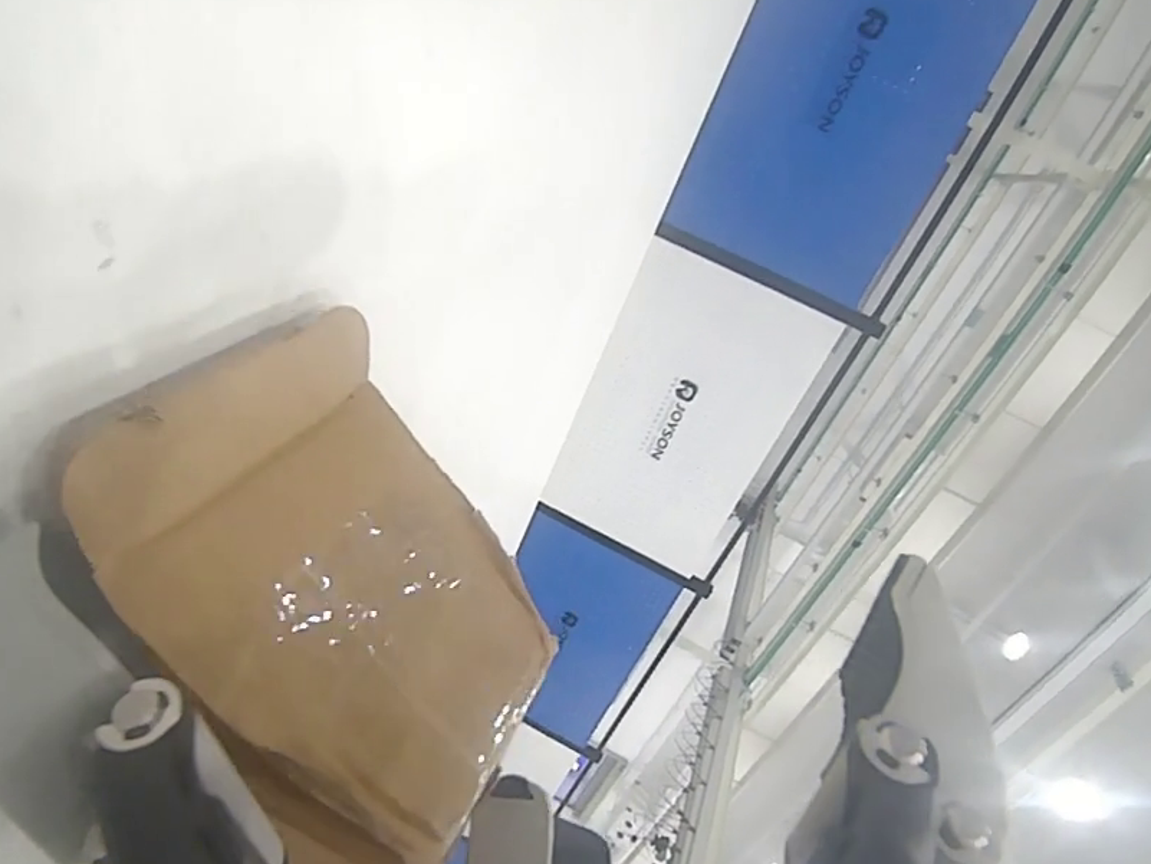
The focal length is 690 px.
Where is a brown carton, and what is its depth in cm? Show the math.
Pixel: (364, 649)
Endpoints: (182, 375), (462, 826)
Size in pixels = sqrt((462 - 182)^2 + (826 - 375)^2) = 531 px
Real size: about 9.8 cm
Distance = focal length * real size / size in pixels = 690 * 9.8 / 531 = 12.7 cm
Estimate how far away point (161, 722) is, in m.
0.082
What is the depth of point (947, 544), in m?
5.395
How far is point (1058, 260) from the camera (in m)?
4.163
